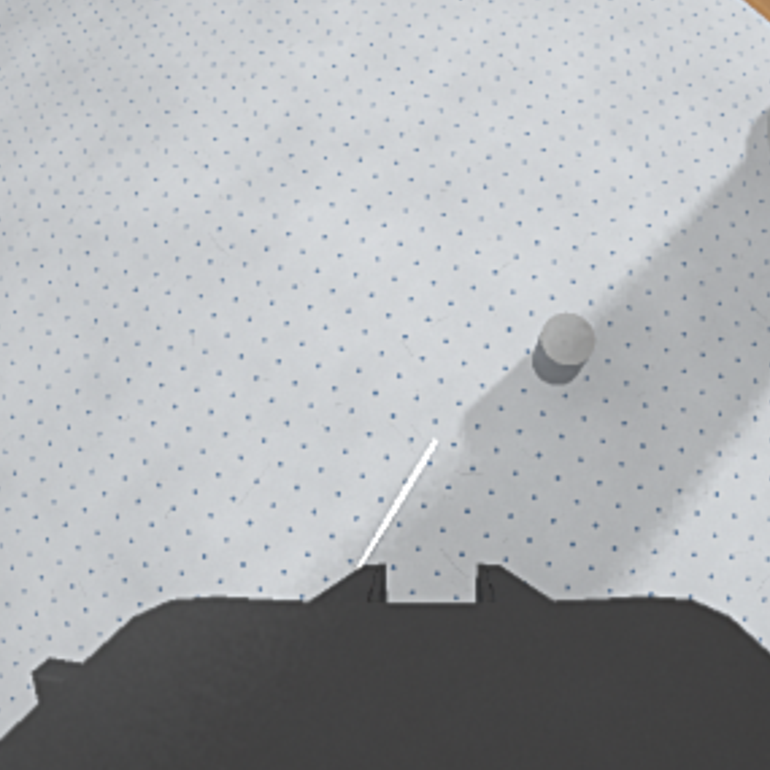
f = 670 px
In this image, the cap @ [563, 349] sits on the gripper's right.
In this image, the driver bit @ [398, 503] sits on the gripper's left.
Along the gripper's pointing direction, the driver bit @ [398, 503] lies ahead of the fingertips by 11 cm.
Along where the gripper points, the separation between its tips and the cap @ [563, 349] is 10 cm.
